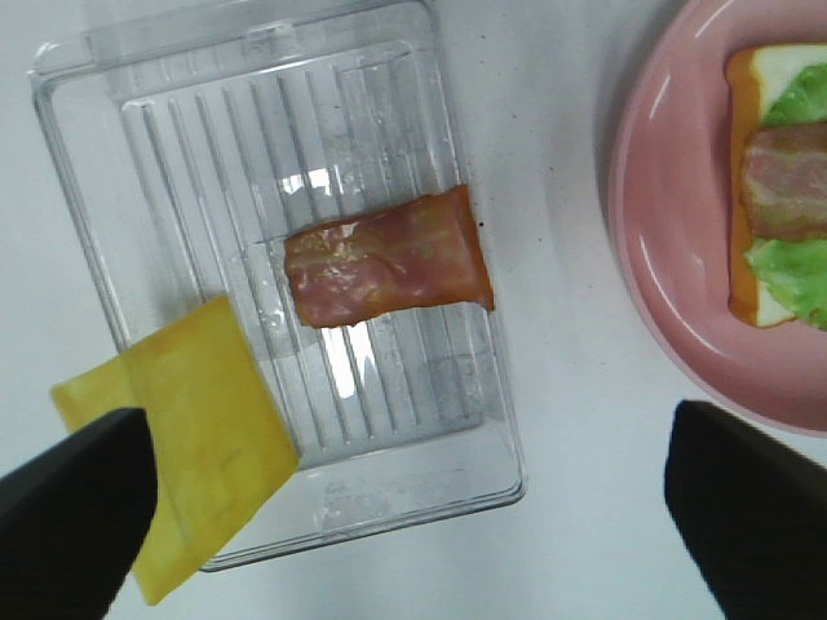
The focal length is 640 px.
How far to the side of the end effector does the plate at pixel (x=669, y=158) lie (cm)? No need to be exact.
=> 11 centimeters right.
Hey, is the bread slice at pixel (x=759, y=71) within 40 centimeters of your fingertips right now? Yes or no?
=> Yes.
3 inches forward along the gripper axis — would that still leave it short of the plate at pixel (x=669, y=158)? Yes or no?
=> Yes.
